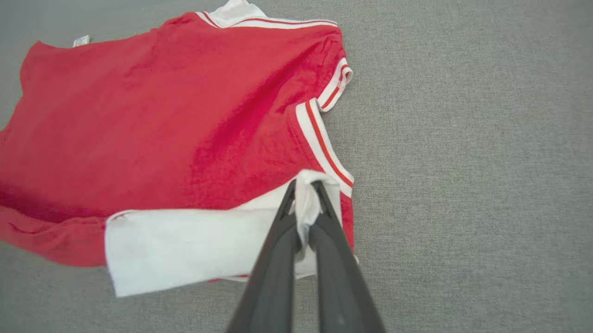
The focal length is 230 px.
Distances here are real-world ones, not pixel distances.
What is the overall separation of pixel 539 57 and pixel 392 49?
0.460 ft

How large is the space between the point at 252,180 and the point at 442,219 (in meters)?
0.148

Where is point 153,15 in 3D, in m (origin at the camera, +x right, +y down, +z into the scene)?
(-0.186, -0.195, 0.291)

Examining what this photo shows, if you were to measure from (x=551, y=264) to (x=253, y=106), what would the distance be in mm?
261

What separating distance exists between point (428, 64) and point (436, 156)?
9.2 centimetres

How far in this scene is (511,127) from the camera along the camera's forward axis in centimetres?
18.7

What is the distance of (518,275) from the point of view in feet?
0.513

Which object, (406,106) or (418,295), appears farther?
(406,106)

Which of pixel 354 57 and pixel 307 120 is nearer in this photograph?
pixel 307 120

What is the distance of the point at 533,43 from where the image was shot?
21.4 centimetres

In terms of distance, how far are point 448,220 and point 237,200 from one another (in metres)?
0.162

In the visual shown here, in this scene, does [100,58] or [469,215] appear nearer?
[469,215]

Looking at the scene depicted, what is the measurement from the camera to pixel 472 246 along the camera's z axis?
164 mm

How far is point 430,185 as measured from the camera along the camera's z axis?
0.586 ft

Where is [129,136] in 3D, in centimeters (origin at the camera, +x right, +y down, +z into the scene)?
(-16.1, -2.7, 21.9)

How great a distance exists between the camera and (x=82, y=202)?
0.205m

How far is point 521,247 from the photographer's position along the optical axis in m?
0.161

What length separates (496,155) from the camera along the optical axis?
0.181 meters

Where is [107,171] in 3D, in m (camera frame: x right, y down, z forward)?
(-0.176, 0.006, 0.210)

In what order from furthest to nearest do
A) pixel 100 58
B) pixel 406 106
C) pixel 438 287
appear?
pixel 100 58 > pixel 406 106 > pixel 438 287

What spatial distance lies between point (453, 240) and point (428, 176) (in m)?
0.050

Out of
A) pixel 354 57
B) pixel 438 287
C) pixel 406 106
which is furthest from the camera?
pixel 354 57

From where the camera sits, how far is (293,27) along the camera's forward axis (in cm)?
22.7
